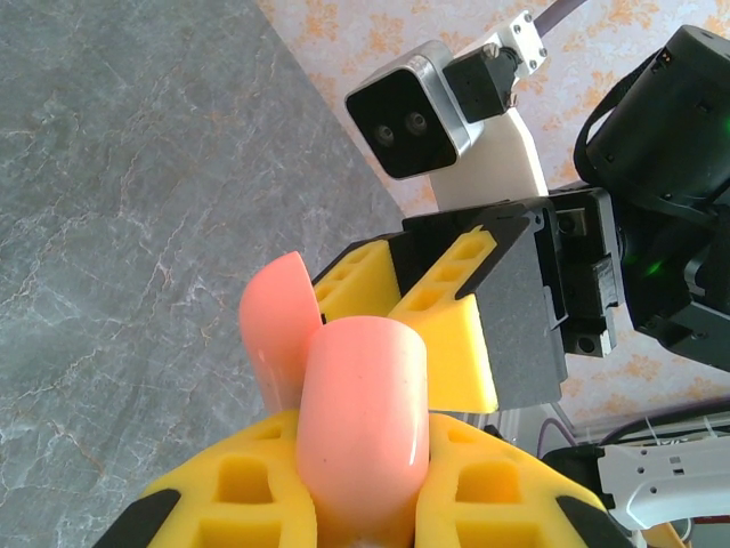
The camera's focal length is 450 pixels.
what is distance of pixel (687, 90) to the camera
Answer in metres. The depth is 0.171 m.
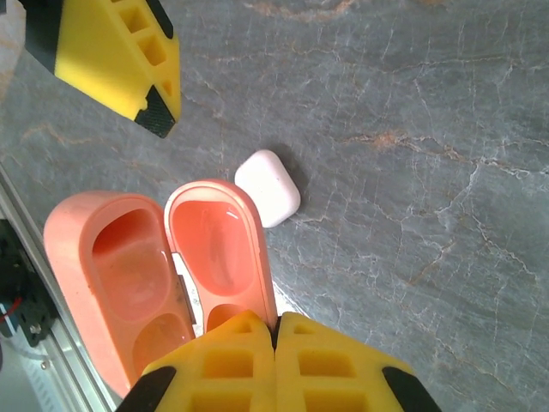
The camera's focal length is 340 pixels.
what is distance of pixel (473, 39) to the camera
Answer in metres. The depth is 0.215 m.
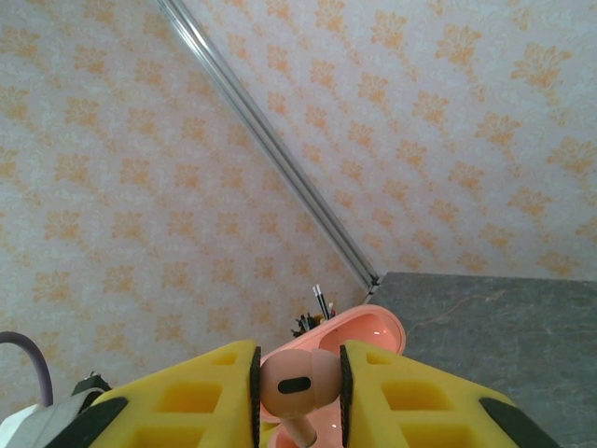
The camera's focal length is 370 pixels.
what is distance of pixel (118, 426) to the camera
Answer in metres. The depth is 0.056 m.
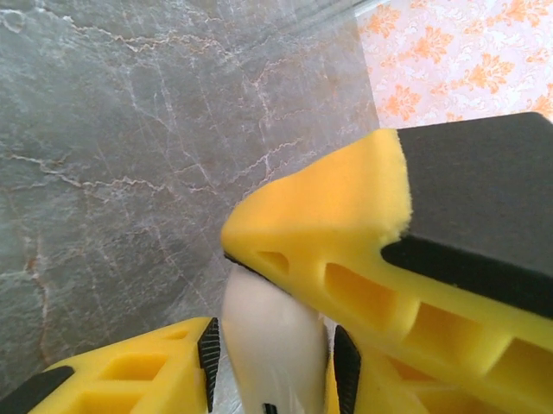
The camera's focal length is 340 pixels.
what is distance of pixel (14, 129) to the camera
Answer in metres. The depth is 0.081 m.
